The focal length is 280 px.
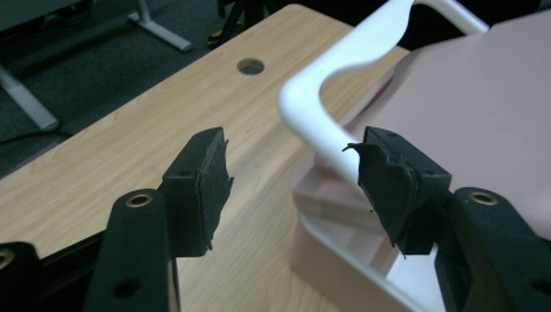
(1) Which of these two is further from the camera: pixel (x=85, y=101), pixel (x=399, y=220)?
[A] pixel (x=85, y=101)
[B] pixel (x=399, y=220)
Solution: [A]
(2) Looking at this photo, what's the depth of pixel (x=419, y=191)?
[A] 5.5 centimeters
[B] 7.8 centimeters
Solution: [B]
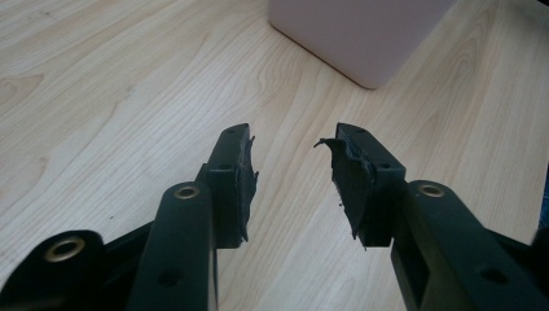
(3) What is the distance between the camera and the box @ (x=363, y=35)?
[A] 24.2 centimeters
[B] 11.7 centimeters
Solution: [A]
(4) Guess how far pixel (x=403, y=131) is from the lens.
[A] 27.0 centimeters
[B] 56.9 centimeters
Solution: [A]
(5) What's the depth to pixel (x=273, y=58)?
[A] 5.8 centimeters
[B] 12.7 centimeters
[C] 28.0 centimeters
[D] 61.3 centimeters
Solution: [C]
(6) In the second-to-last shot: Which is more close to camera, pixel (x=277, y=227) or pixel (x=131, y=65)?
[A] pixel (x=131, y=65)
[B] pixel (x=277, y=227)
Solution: [B]
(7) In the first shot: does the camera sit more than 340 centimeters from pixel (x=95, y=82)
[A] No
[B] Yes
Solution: [A]
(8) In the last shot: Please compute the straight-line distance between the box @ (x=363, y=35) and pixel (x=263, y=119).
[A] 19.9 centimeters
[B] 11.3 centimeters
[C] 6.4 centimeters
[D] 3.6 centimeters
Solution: [B]
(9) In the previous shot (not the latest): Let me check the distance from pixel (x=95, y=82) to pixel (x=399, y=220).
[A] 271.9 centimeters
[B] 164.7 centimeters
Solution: [B]
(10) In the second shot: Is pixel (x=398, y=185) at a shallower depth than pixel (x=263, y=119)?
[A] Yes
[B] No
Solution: [A]
